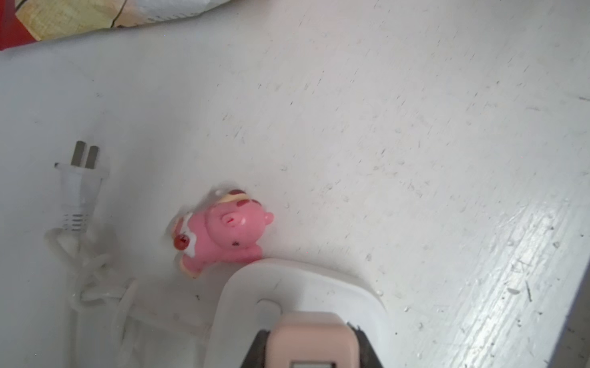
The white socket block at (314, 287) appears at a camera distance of 14.7 cm.
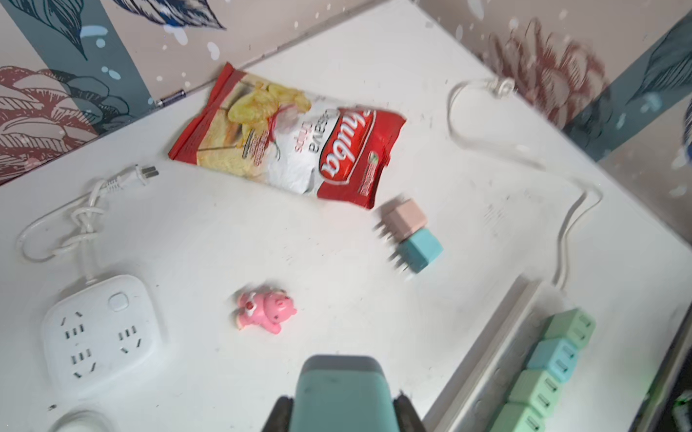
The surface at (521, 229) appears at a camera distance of 49.6 cm.
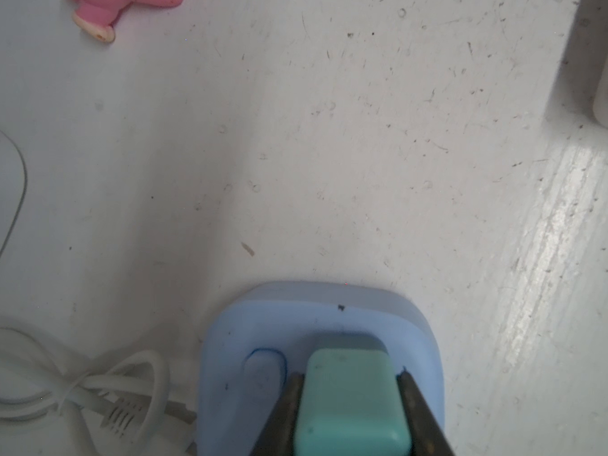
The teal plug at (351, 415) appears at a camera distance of 6.8 cm.
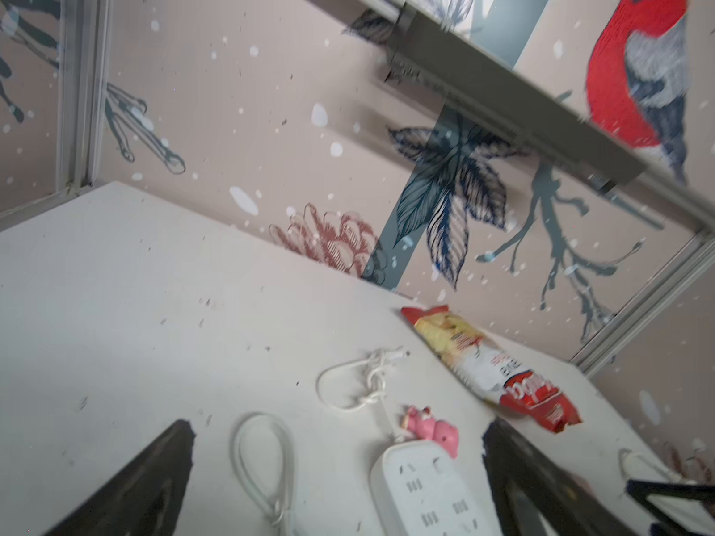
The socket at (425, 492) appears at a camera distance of 29.0 cm.
